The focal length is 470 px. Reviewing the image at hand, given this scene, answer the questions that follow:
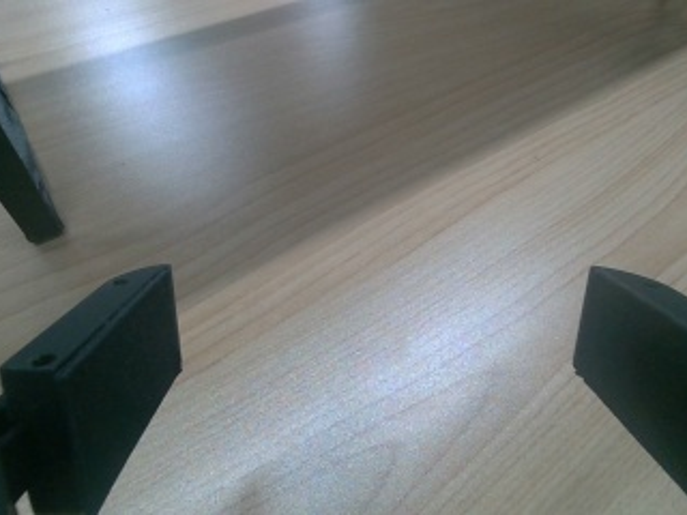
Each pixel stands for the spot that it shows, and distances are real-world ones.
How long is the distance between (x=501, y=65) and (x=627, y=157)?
10.1cm

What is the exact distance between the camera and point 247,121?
0.806ft

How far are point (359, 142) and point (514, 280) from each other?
104mm

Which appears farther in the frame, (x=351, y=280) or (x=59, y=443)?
(x=351, y=280)

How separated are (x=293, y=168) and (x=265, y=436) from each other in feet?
0.412

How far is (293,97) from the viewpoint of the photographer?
0.262 metres

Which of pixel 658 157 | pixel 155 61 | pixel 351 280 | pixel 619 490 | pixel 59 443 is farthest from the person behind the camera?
pixel 155 61

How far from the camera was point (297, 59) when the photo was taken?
293 millimetres

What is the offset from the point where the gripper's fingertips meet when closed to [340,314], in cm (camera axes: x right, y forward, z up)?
(-0.9, 5.0, -1.2)

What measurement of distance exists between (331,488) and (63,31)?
361mm

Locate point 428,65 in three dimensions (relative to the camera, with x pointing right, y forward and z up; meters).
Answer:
(0.052, 0.285, 0.117)

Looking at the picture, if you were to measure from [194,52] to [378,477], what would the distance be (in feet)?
0.922

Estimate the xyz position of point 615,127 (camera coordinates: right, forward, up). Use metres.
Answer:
(0.138, 0.238, 0.066)

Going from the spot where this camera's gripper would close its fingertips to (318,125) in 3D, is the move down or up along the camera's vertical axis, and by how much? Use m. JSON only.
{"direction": "up", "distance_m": 0.076}

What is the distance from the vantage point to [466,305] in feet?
0.543

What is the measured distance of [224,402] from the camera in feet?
0.468

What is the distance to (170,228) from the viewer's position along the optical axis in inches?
7.62

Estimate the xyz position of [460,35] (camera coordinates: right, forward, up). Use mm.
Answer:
(78, 313, 149)

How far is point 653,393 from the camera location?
0.077 meters

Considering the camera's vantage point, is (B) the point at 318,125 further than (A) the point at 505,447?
Yes

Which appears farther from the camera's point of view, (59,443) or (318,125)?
(318,125)

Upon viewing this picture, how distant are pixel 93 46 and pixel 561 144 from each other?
0.983 ft

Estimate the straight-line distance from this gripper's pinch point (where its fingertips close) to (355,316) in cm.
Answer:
5.1

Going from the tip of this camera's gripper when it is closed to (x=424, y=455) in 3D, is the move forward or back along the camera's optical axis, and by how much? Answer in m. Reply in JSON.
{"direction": "forward", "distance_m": 0.018}

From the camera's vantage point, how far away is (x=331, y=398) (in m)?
0.143

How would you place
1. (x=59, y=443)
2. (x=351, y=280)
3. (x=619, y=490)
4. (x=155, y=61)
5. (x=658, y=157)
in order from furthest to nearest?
(x=155, y=61) → (x=658, y=157) → (x=351, y=280) → (x=619, y=490) → (x=59, y=443)

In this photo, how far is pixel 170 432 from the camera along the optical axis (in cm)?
13.6
